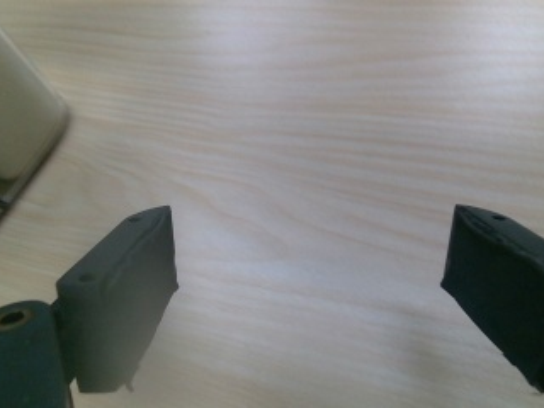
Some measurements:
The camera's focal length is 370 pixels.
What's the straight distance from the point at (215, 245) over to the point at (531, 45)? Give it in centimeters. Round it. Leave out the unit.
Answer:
19
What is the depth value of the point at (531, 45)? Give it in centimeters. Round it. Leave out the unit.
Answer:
19
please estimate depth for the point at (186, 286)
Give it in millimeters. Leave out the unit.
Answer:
154
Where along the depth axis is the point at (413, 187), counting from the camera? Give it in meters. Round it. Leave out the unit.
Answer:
0.16
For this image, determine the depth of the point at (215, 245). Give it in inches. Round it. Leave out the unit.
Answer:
6
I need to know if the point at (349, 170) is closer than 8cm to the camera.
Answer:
no
